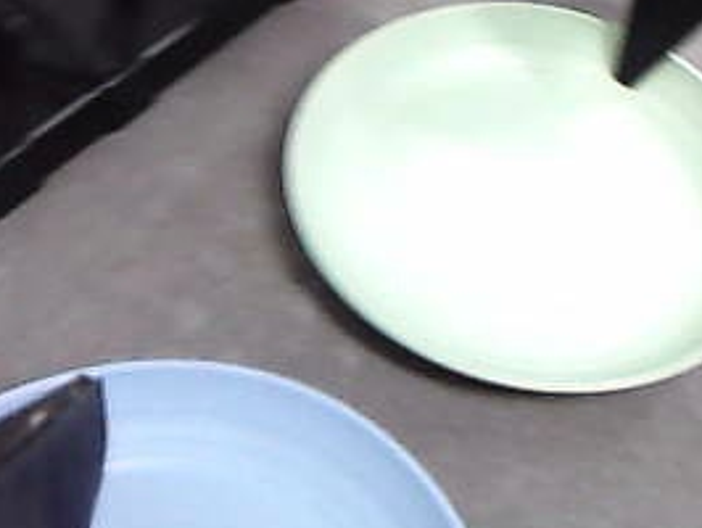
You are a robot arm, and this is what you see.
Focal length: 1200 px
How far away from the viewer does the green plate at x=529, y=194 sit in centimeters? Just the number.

50.2

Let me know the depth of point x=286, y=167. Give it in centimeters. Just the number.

50.1

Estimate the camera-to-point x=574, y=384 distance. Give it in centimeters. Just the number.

43.0

